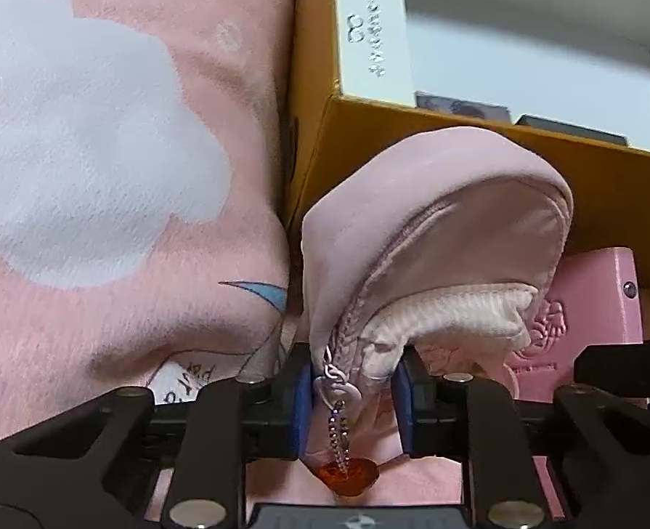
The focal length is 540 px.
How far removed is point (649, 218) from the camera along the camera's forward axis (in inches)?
7.74

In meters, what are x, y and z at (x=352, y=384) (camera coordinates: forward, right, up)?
(0.127, 0.006, -0.029)

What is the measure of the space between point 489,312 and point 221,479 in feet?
0.289

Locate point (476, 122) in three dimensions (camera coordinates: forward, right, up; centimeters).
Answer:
(14.8, 4.3, 4.1)

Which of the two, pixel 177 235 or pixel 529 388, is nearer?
pixel 177 235

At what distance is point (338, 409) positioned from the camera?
0.131 m

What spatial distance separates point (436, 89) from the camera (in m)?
0.300

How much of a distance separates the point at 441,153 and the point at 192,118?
0.089m

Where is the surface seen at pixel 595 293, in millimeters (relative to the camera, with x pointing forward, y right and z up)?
(196, 107, -13)

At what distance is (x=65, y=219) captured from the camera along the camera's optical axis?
0.121 m

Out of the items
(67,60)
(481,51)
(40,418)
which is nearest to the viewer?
(40,418)

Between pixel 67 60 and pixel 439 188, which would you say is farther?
pixel 67 60

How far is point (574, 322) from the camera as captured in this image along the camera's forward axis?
0.201m

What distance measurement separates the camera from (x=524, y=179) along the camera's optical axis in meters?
0.115

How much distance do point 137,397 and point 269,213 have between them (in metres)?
0.110

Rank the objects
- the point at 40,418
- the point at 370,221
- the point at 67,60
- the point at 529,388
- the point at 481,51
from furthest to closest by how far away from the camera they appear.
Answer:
the point at 481,51 → the point at 529,388 → the point at 67,60 → the point at 370,221 → the point at 40,418

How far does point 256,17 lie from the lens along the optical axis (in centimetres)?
22.1

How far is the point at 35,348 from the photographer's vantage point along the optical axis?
10.1cm

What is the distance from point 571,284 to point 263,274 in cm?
12.5

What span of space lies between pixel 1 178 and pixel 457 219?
10.9 centimetres

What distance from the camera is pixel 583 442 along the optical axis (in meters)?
0.074

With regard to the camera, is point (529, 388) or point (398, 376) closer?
point (398, 376)

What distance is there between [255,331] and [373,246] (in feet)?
0.193
